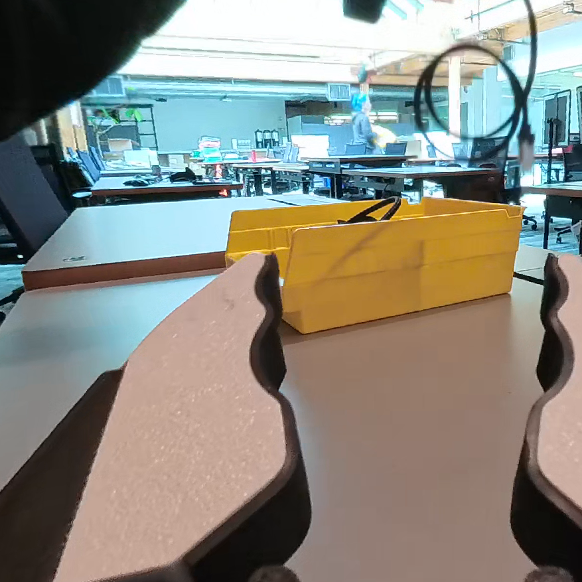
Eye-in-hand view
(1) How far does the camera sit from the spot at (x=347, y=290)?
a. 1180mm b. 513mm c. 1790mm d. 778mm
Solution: b
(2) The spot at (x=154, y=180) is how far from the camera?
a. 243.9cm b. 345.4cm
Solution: b
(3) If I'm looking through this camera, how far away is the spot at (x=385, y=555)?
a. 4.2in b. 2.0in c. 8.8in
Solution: c
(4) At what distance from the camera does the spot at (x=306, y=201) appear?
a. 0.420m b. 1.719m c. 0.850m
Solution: b
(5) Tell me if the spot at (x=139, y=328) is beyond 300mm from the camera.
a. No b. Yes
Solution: b
